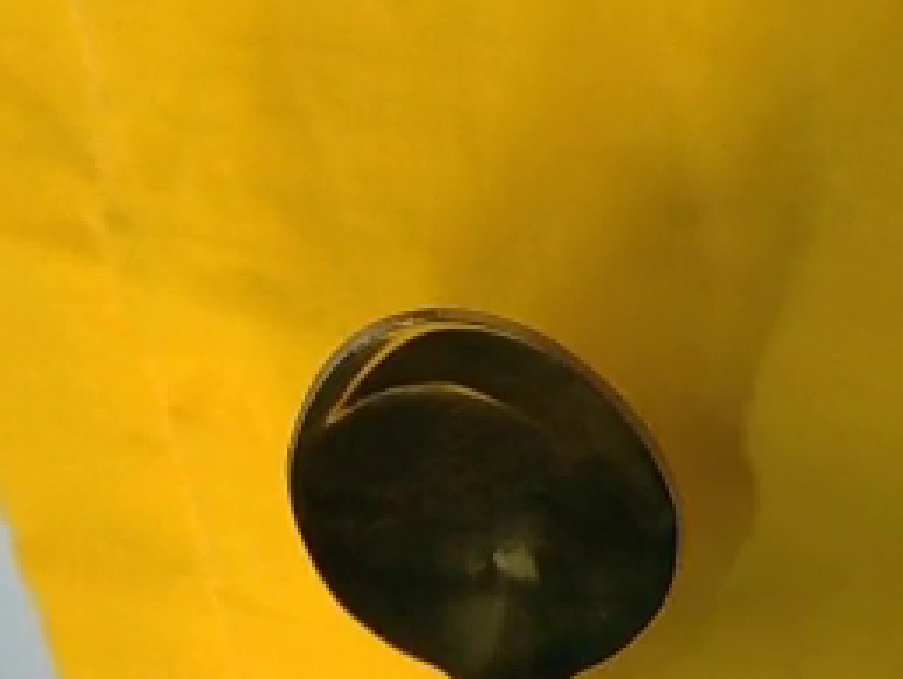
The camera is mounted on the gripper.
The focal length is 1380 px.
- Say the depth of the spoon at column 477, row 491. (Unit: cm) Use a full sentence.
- The depth of the spoon at column 477, row 491 is 12.4 cm.
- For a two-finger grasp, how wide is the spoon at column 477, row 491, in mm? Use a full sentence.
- Width-wise, the spoon at column 477, row 491 comes in at 38 mm.
